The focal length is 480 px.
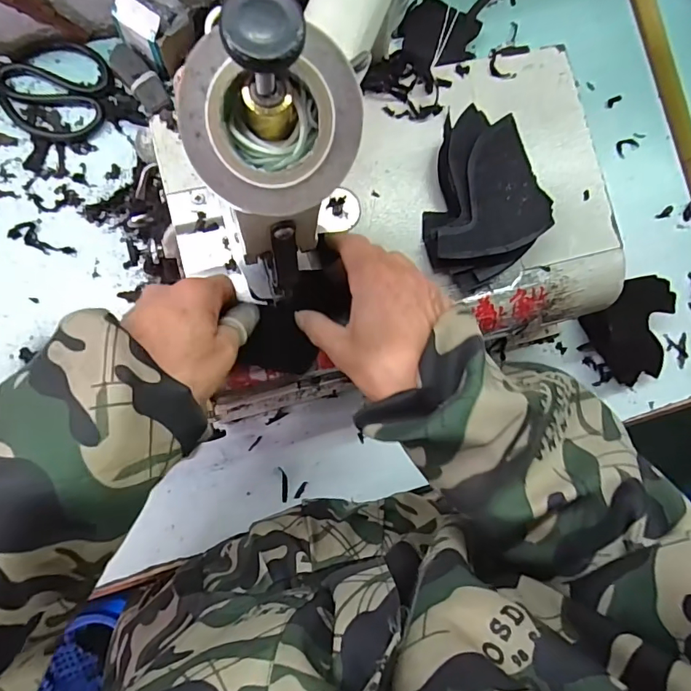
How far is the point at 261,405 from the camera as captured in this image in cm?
47.2

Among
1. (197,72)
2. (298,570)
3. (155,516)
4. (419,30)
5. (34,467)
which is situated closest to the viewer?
(197,72)

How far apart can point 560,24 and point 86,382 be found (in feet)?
2.117

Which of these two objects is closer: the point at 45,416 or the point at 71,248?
the point at 45,416

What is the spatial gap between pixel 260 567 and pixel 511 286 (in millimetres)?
289

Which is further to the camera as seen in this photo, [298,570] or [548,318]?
[548,318]

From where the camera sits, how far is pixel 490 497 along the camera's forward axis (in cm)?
25.5

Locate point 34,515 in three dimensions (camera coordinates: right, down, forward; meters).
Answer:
(-0.131, 0.072, 0.202)

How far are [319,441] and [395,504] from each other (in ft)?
0.341

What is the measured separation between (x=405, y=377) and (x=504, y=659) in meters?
0.138

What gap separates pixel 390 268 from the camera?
291mm

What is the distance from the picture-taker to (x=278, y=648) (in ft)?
0.733

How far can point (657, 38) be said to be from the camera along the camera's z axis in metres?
0.577

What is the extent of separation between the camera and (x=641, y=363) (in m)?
0.519

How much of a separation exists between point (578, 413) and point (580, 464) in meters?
0.045

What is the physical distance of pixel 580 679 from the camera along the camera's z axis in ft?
0.590

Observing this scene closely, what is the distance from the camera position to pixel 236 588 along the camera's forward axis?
354mm

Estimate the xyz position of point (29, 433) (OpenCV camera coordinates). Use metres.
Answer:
(-0.140, 0.039, 0.212)

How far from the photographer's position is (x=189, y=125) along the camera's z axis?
0.155 meters

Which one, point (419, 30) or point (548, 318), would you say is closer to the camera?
point (548, 318)

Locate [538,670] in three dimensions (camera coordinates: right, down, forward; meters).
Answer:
(0.074, 0.125, 0.185)

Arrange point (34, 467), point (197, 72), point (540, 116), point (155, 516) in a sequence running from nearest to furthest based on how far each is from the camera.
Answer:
1. point (197, 72)
2. point (34, 467)
3. point (540, 116)
4. point (155, 516)

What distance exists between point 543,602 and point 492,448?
0.101m
